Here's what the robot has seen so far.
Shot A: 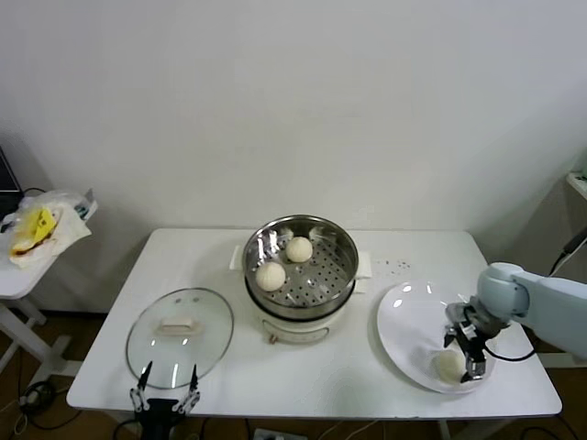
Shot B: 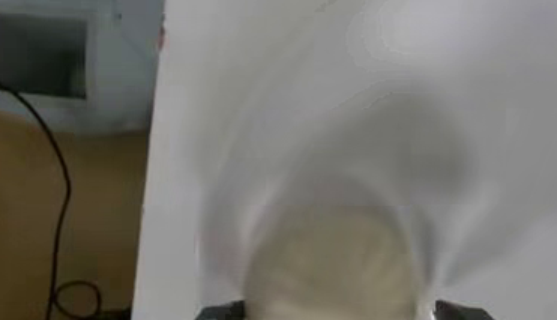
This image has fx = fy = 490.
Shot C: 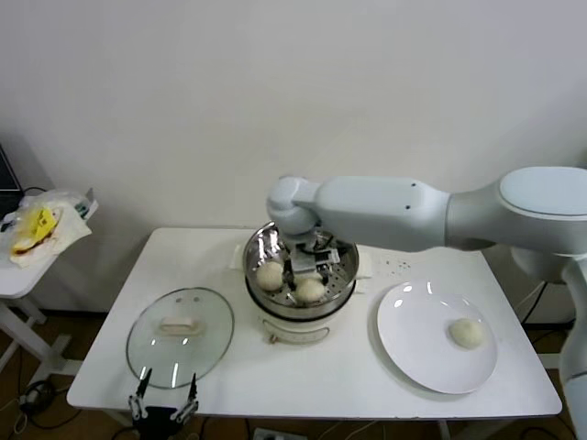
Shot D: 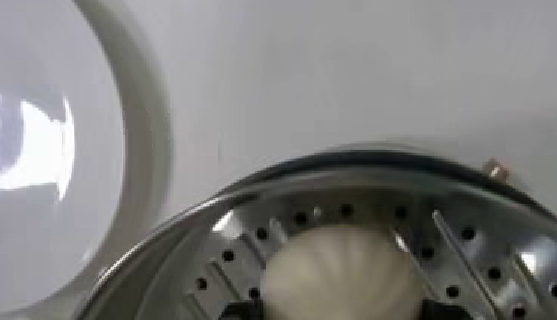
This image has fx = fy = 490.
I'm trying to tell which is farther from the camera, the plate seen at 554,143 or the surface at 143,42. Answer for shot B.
the surface at 143,42

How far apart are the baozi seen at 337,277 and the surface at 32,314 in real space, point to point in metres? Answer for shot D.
around 0.375 m

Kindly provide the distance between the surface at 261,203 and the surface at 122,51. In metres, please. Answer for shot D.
around 0.232 m

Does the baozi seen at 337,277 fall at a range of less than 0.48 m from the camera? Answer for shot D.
yes

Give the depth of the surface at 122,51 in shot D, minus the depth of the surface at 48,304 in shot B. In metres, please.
-0.582 m

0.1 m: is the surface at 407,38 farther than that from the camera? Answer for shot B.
yes

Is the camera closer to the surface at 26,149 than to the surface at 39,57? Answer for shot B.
no

